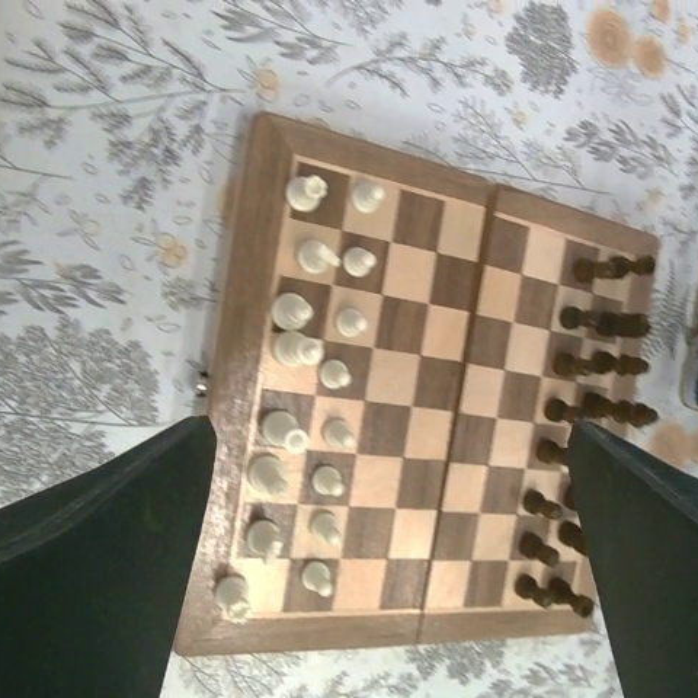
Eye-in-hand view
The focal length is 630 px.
In which direction and by how much should the end effector translate sideways to align with the dark pawn at (534, 548)? Right: 8.7cm
quick check: the cream-white chessmen at (307, 188) left or right of the tool tip Left
how far the board at (397, 560) from gripper fingers About 24.6cm
Depth estimate for the cream-white chessmen at (307, 188), please. About 30.7cm
Determine the axial distance between the fingertips and the dark pawn at (534, 548). About 8.3cm
